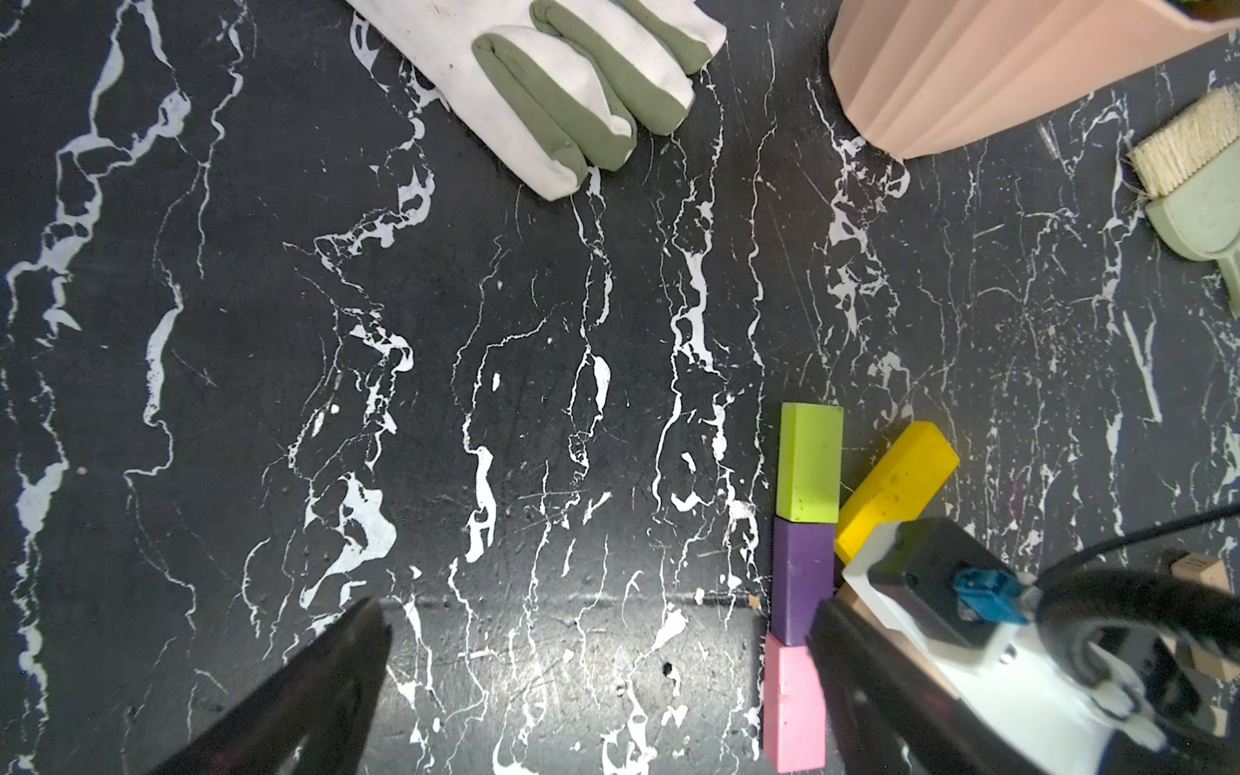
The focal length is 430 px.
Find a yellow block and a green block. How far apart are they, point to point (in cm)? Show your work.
Yellow block: pixel (893, 496), depth ~ 24.8 cm
Green block: pixel (811, 423), depth ~ 23.9 cm
Difference across the image ~ 6.5 cm
Depth difference = 24.8 - 23.9 = 0.9 cm
Distance = sqrt(difference across the image**2 + depth difference**2) = sqrt(6.5**2 + 0.9**2) = 6.6 cm
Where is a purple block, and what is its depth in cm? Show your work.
Pixel: (803, 569)
Edge pixels: (772, 581), (833, 583)
Apparent size = sqrt((833 - 772)**2 + (583 - 581)**2) = 61 px
Physical size ~ 3.2 cm
Distance = focal length * physical size / apparent size = 430 * 3.2 / 61 = 22.6 cm
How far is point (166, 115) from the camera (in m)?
0.20
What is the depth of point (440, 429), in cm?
21.3
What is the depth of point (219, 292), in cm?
19.6
